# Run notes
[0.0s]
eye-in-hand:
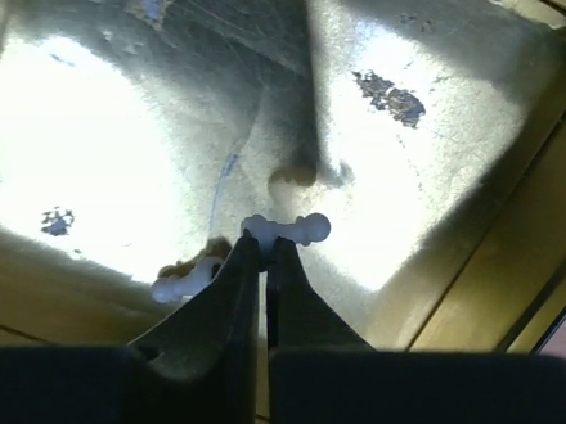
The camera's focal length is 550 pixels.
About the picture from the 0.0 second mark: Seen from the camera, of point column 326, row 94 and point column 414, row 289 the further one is point column 414, row 289.
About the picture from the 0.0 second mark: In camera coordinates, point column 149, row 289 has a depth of 7.4 inches.
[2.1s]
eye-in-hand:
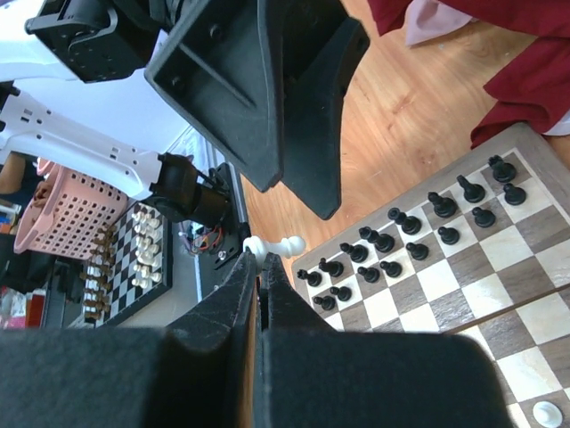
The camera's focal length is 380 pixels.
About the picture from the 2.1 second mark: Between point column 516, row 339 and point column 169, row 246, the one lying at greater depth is point column 169, row 246.
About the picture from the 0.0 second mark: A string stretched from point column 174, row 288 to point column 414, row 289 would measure 3.2 inches.
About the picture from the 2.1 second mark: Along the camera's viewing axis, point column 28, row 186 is 57.9 inches out.
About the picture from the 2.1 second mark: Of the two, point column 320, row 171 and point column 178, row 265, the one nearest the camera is point column 320, row 171.
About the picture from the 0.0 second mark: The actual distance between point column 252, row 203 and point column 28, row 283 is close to 3.2 inches.
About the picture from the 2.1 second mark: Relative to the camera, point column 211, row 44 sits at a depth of 7.0 inches.
